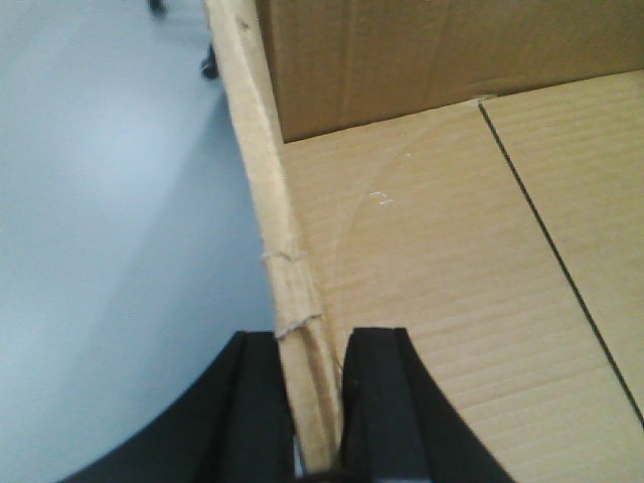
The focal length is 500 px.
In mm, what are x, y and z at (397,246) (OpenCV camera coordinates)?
(54, 15, 304)

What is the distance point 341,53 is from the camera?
27.7 centimetres

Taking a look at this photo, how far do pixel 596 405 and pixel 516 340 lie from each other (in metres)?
0.049

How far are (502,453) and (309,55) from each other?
0.231 metres

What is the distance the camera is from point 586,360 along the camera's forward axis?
27.5cm

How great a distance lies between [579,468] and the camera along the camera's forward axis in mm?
251

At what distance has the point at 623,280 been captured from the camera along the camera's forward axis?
0.293 m

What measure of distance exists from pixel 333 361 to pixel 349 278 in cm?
19.6

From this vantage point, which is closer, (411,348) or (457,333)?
(411,348)

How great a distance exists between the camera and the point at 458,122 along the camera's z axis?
1.112 feet

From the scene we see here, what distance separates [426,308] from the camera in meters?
0.287

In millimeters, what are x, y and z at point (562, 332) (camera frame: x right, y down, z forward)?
(143, 63, 282)

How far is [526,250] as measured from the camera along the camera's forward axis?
0.302 m

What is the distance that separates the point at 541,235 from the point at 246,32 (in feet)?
0.810

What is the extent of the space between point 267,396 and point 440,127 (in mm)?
281

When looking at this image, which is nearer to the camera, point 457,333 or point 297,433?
point 297,433

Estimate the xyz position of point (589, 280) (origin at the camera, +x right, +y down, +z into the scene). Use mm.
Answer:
(164, 35, 293)

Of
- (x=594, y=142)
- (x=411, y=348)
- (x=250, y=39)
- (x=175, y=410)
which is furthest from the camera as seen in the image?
(x=594, y=142)

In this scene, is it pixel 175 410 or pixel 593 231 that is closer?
pixel 175 410

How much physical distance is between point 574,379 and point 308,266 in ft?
0.754

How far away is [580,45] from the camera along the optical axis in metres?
0.314

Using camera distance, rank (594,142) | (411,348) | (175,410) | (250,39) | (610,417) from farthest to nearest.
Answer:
(594,142)
(610,417)
(250,39)
(411,348)
(175,410)

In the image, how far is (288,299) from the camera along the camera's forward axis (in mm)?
103
